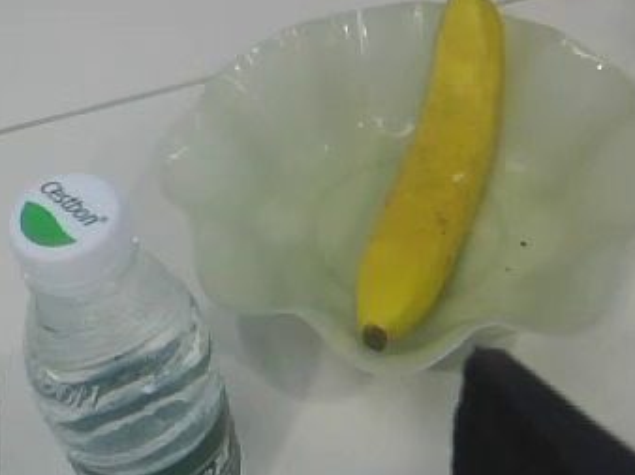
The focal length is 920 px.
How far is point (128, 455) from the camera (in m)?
0.287
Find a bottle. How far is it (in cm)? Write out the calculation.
Position in the image: (119, 365)
Edges: (37, 396), (207, 332)
Size in the image = sqrt((207 - 37)^2 + (396 - 332)^2) = 182 px
Actual size ≈ 5.6 cm
Distance = focal length * actual size / size in the image = 920 * 5.6 / 182 = 28.3 cm
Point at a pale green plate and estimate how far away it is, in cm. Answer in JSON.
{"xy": [282, 162], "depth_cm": 47.5}
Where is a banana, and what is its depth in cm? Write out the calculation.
Position in the image: (433, 203)
Edges: (414, 140), (492, 162)
Size in the image = sqrt((492 - 414)^2 + (162 - 140)^2) = 81 px
Actual size ≈ 3.7 cm
Distance = focal length * actual size / size in the image = 920 * 3.7 / 81 = 42.0 cm
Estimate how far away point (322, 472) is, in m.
0.371
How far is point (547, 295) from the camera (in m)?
0.396
